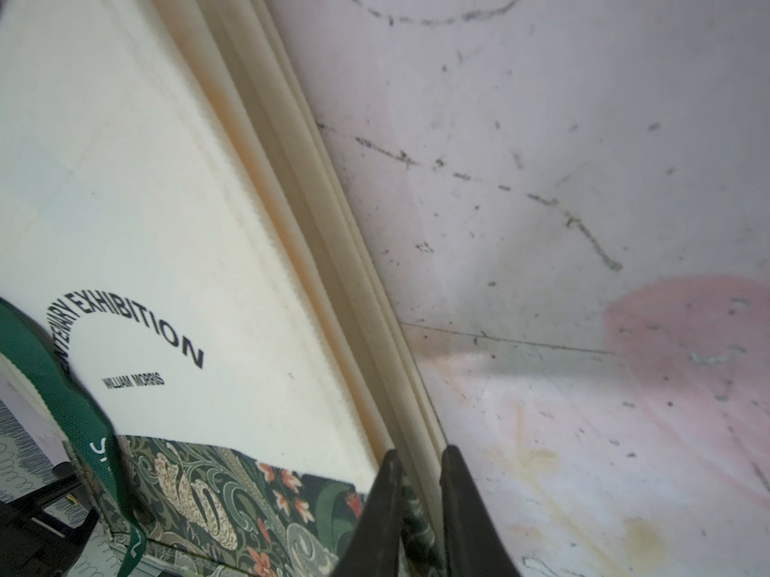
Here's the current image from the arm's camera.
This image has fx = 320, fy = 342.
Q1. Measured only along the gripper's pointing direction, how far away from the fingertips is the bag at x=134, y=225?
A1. Approx. 0.040 m.

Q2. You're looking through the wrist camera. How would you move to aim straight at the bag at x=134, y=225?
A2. The move is 0.095 m to the left and 0.056 m up.

